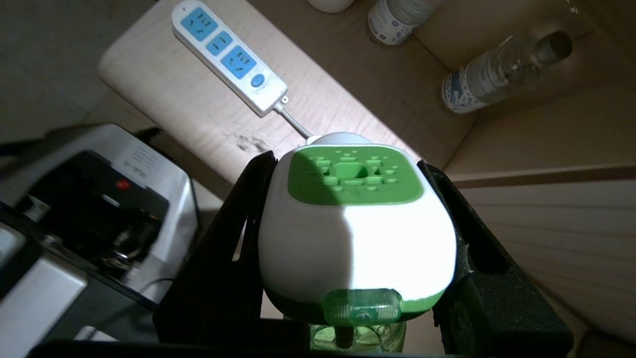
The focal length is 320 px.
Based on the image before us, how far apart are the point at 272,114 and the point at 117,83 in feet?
0.665

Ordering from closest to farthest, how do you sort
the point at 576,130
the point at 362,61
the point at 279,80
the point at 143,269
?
the point at 576,130
the point at 279,80
the point at 362,61
the point at 143,269

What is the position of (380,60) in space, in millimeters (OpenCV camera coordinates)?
(100, -190, 507)

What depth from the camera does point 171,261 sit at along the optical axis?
37.14 inches

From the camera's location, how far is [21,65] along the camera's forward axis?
1.028 m

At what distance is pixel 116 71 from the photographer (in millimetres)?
406

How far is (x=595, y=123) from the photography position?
31.1cm

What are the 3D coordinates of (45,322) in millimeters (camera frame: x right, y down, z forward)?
(-296, 154, 345)

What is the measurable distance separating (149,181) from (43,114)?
476 millimetres

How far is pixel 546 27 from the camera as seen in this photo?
37.7 centimetres

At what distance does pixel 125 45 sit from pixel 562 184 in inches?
20.78

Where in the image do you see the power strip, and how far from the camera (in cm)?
[228,53], 41.2 cm

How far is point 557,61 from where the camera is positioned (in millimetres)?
350

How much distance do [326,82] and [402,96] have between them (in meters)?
0.127

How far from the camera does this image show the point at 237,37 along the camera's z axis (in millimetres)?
419

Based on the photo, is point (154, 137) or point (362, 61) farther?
point (154, 137)

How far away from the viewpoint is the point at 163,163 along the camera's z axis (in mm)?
939

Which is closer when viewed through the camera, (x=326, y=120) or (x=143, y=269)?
(x=326, y=120)
